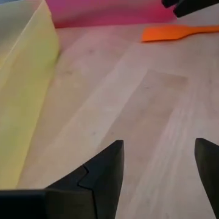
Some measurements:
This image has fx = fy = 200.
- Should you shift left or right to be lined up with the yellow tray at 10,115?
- Left
